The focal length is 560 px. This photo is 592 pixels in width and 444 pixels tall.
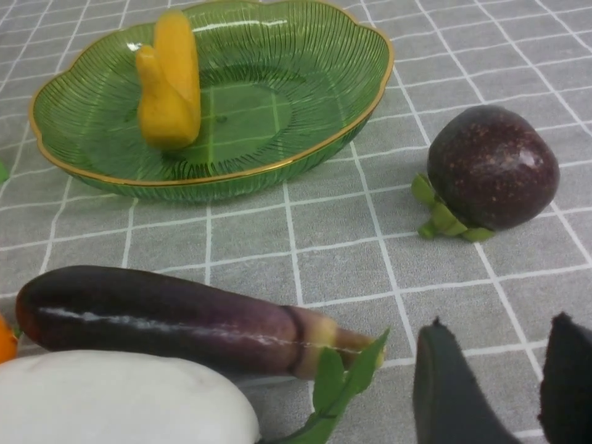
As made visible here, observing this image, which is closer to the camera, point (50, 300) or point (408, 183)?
point (50, 300)

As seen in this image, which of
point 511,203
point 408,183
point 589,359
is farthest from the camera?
point 408,183

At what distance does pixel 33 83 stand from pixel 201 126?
0.195 metres

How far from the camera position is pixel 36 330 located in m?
0.244

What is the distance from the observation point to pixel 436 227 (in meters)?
0.296

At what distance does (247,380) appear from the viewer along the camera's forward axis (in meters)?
0.249

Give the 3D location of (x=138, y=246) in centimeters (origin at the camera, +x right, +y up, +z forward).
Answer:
(-9.2, -1.4, 32.6)

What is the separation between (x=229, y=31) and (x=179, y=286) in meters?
0.286

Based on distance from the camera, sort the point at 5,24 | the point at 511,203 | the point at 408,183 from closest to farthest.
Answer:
1. the point at 511,203
2. the point at 408,183
3. the point at 5,24

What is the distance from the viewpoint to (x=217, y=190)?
0.316m

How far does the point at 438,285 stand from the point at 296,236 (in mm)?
83

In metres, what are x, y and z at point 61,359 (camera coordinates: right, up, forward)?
(-0.091, -0.053, 0.215)

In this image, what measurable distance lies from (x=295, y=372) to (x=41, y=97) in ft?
0.905

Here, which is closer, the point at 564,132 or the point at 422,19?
the point at 564,132

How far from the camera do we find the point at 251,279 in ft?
0.972

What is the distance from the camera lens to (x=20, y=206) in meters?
0.365

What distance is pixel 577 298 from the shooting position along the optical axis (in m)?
0.265

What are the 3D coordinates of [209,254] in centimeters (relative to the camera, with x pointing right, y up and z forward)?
(-4.9, -1.9, 31.4)

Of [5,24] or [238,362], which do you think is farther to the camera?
[5,24]

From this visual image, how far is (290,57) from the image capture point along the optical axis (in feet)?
1.497

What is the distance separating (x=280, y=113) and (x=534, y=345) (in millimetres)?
242

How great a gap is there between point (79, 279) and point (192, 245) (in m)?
0.082

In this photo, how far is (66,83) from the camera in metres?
0.414
